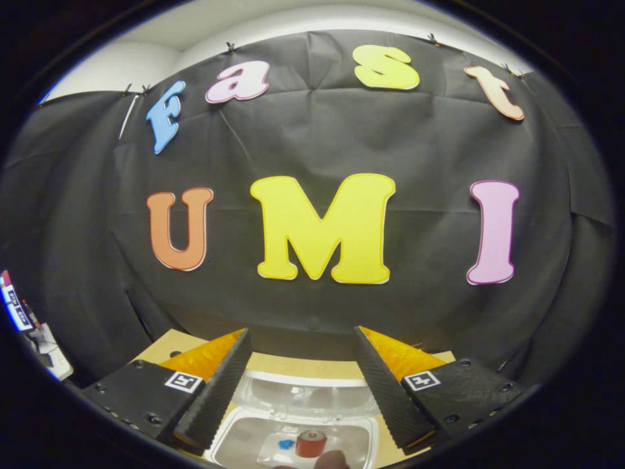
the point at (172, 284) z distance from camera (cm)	59.0
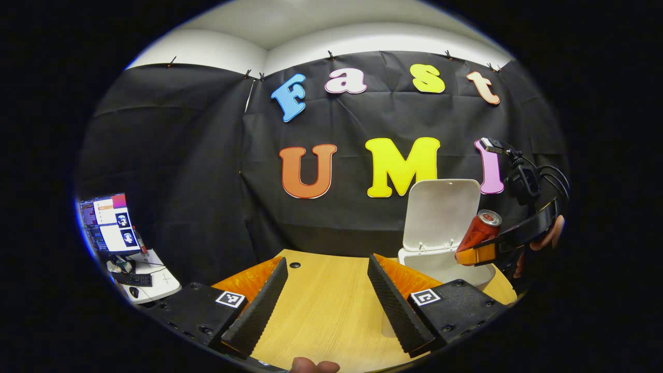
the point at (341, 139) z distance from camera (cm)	72.2
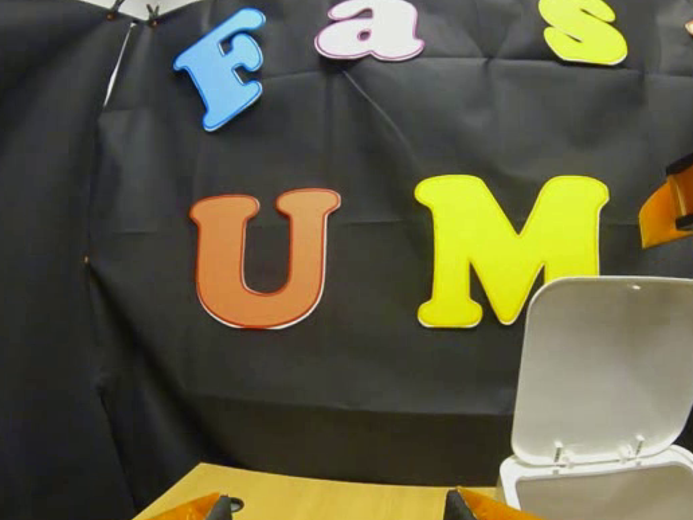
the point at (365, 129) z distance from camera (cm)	76.2
